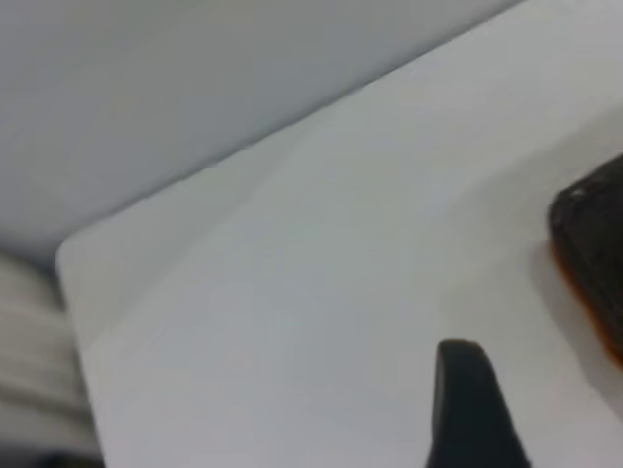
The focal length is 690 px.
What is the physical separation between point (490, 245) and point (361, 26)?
0.807 feet

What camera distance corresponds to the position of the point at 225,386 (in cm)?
60.1

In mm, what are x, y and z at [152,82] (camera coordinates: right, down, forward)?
(-138, -132, 608)

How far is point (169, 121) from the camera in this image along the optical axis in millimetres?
659

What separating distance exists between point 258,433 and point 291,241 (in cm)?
17.4

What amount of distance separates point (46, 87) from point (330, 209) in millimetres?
261

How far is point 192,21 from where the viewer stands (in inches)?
22.46

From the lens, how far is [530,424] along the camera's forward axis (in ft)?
1.688

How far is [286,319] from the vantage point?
0.611 m

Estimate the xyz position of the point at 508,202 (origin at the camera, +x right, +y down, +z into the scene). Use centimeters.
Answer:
(17.2, -2.8, 59.8)

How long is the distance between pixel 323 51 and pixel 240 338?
285mm

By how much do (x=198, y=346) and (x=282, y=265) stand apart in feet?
0.341

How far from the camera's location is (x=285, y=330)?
0.607 meters

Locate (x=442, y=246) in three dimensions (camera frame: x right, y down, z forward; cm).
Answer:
(11.4, 1.1, 59.8)

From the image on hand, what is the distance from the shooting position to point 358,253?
24.35 inches

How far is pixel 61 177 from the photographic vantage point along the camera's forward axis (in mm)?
663

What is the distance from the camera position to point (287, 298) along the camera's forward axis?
0.619 metres

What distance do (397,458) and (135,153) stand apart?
1.227 feet
